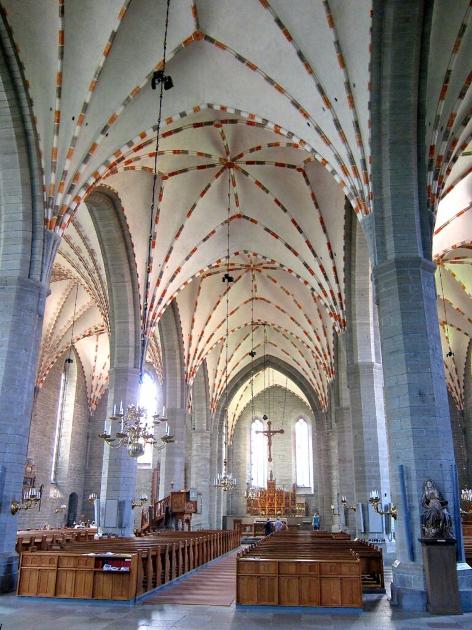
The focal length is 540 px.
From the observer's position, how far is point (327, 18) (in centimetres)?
1130

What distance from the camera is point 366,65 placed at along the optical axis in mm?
11250

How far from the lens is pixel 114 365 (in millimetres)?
17891

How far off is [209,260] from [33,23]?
11038 mm

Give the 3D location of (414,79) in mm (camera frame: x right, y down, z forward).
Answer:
(3481, -4583, 10539)

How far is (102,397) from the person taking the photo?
105 ft

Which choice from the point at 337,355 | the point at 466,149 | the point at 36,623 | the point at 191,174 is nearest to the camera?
the point at 36,623

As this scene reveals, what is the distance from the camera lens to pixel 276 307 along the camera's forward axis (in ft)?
87.1

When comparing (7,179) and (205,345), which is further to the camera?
(205,345)

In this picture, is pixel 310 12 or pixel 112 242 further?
pixel 112 242

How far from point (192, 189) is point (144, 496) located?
33.7ft

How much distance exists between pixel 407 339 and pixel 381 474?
7161 mm

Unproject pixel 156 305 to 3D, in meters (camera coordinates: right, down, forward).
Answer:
(-2.83, -0.34, 19.23)

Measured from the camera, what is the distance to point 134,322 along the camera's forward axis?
18.2 meters

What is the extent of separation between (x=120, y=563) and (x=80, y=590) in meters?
0.85

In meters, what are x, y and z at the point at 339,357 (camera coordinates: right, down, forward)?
(4.53, 1.87, 23.62)

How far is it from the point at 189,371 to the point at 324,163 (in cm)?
1327

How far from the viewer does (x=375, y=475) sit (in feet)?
50.8

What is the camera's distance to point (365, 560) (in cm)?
1062

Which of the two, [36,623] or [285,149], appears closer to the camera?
[36,623]

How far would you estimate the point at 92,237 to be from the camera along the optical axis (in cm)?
1856

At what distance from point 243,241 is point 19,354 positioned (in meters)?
11.8

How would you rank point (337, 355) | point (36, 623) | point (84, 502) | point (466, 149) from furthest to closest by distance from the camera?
point (84, 502), point (337, 355), point (466, 149), point (36, 623)
